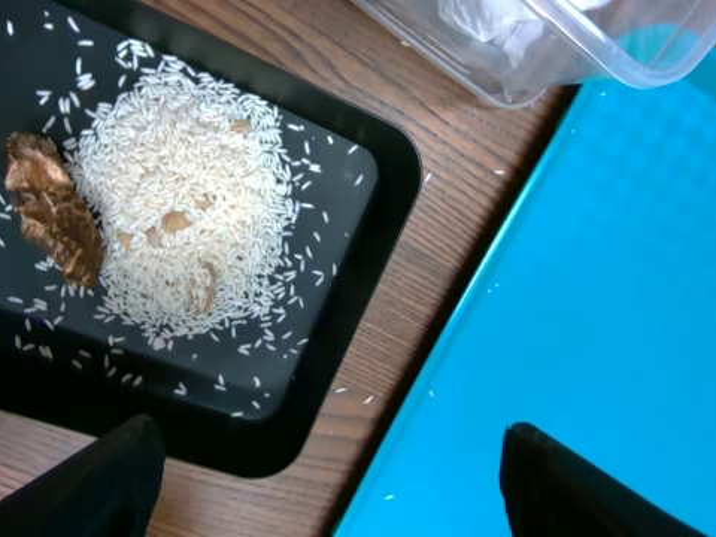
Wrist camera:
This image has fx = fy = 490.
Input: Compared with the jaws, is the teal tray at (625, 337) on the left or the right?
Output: Right.
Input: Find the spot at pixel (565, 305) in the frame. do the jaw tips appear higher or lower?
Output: Lower.
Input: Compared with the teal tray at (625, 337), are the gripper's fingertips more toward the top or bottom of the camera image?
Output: Bottom.
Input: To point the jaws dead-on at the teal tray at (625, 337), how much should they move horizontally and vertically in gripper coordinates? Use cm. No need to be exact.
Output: Right 19 cm and down 10 cm.
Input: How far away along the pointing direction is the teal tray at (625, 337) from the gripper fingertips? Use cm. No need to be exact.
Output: 18 cm.
